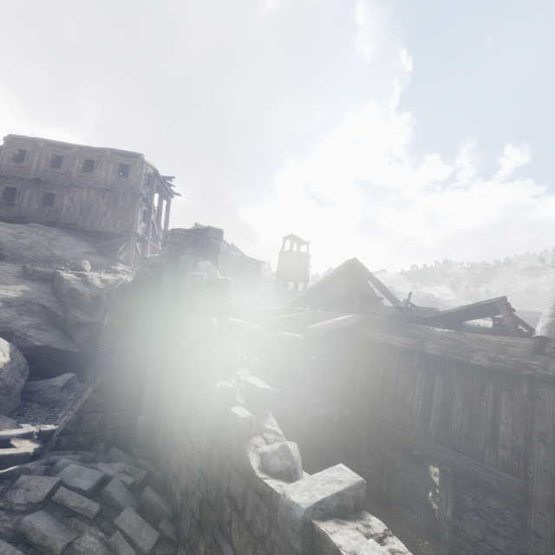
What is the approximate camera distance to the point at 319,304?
1221 centimetres

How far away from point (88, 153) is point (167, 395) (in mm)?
20804

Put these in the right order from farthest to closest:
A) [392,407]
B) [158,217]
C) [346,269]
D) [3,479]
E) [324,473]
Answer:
[158,217] → [346,269] → [392,407] → [3,479] → [324,473]

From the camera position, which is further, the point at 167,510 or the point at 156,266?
the point at 156,266

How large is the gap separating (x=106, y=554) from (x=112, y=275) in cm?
1345

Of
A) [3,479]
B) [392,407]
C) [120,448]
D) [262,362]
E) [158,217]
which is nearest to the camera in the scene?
[3,479]

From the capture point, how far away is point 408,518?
7250 millimetres

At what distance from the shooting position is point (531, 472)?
18.3 ft

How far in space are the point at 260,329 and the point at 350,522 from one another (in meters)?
8.22

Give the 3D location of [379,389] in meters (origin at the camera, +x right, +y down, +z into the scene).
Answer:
(3.12, 3.44, 8.50)

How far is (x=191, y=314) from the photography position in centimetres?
547

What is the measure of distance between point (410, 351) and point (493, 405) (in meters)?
2.15

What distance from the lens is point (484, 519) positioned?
19.9ft

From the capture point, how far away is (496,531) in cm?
587

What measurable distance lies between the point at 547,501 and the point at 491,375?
2319 millimetres

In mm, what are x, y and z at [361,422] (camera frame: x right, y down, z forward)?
(2669, 4633, 8852)

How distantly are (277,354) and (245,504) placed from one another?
9764mm

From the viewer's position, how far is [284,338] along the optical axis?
9039 millimetres

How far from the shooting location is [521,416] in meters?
5.92

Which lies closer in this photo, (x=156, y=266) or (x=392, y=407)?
(x=156, y=266)

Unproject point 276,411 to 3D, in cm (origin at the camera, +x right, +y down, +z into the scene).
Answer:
(-4, 409, 848)

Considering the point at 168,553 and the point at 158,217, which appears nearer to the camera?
the point at 168,553

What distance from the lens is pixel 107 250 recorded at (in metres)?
20.3
